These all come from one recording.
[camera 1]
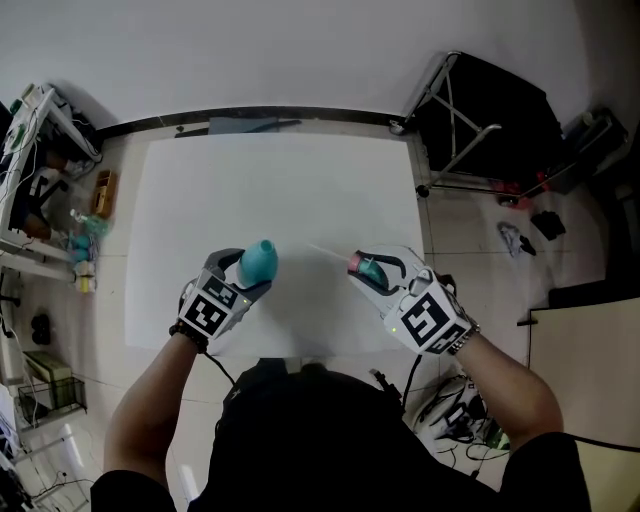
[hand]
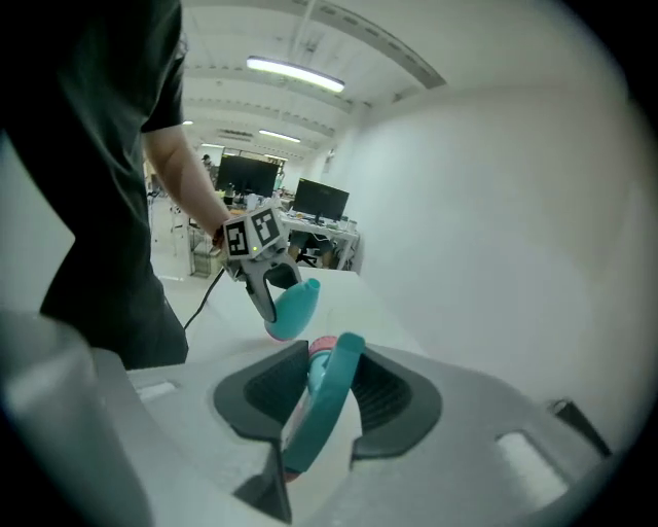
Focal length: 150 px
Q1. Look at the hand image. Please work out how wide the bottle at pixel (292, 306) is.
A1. Approximately 2.8 in.

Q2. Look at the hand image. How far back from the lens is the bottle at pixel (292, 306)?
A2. Approximately 10.0 in.

